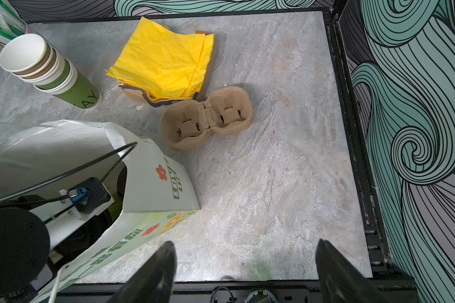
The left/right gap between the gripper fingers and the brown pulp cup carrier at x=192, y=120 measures 133 mm left.
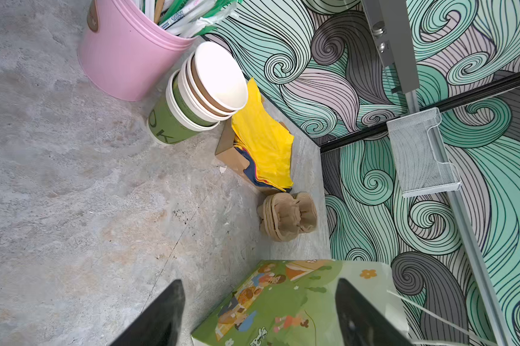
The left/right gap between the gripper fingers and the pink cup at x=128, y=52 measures 165 mm left.
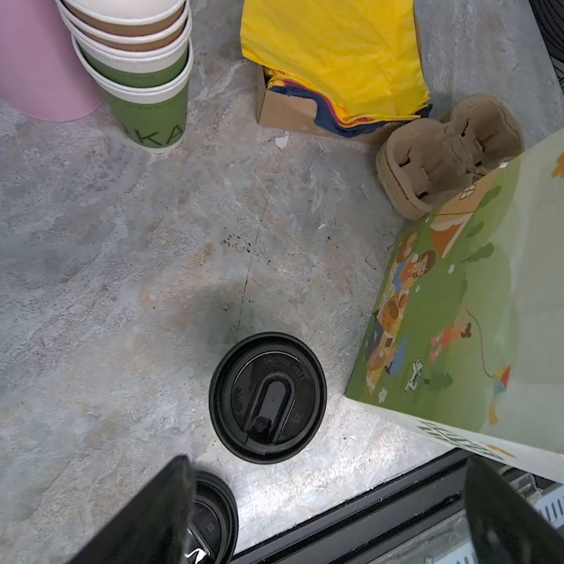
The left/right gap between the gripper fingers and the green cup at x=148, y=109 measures 157 mm left.
